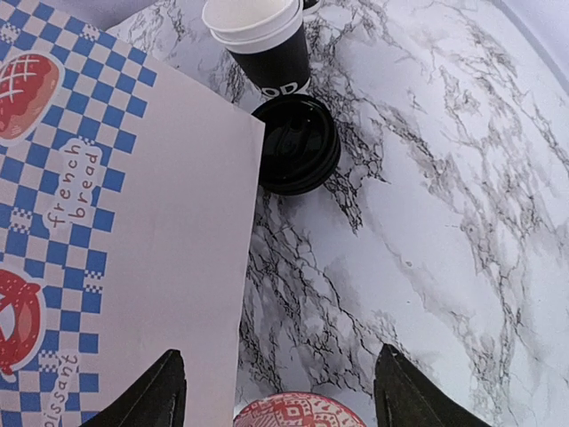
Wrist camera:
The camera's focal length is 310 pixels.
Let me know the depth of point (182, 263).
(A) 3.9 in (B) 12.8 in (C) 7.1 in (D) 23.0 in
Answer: (C)
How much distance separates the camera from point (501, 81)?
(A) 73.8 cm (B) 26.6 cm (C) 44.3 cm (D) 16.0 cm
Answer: (B)
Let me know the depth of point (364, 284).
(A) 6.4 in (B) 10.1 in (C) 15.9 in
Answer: (B)
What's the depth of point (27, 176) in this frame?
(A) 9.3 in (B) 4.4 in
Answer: (B)
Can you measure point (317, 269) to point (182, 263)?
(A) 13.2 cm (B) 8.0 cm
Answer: (A)
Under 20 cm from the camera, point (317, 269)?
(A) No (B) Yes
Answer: (A)
